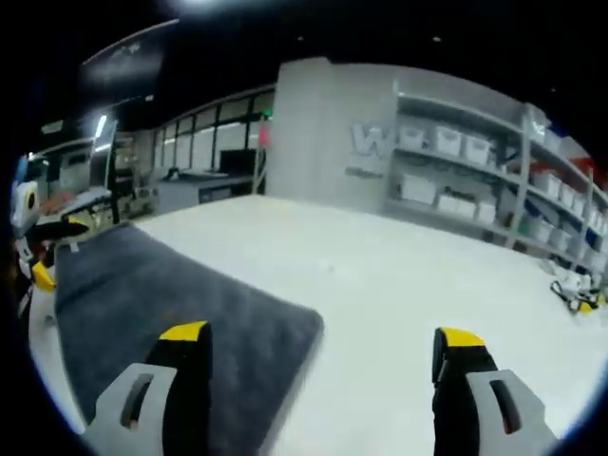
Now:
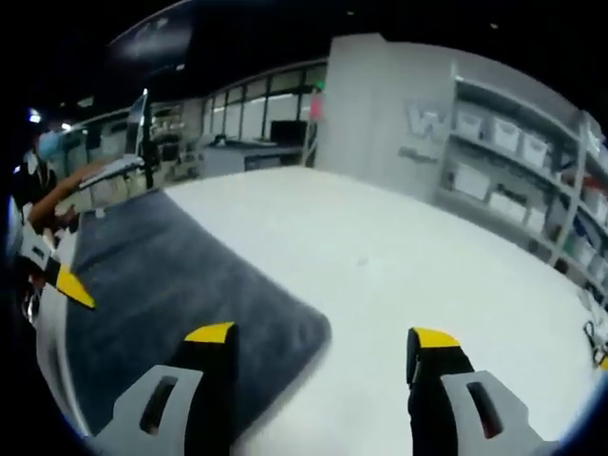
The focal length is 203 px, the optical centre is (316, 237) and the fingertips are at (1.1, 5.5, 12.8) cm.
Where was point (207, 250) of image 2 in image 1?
[197, 273]
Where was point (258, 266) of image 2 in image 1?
[245, 281]
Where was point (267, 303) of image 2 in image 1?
[263, 309]
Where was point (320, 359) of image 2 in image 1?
[319, 344]
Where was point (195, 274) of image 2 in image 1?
[191, 295]
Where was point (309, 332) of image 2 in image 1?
[305, 325]
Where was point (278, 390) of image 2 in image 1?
[289, 382]
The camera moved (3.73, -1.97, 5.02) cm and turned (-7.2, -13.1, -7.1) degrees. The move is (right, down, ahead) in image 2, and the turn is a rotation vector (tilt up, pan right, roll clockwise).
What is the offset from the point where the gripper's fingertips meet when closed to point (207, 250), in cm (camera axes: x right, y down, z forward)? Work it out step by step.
In image 1: (197, 273)
Lens distortion: too large to triangulate
Depth ≈ 29.4 cm
Right of the camera ≈ -17.5 cm
Down from the camera ≈ 2.0 cm
Offset = (right, down, depth) − fingertips = (-17.5, 2.0, 29.4) − (1.1, 5.5, 12.8) = (-18.6, -3.5, 16.6) cm
Would closing now pinch that exact spot? no
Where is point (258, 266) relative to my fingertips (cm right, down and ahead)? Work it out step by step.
In image 1: (245, 281)
Lens distortion: too large to triangulate
Depth ≈ 28.5 cm
Right of the camera ≈ -8.3 cm
Down from the camera ≈ 4.1 cm
Offset = (right, down, depth) − fingertips = (-8.3, 4.1, 28.5) − (1.1, 5.5, 12.8) = (-9.4, -1.4, 15.7) cm
Would closing now pinch that exact spot? no
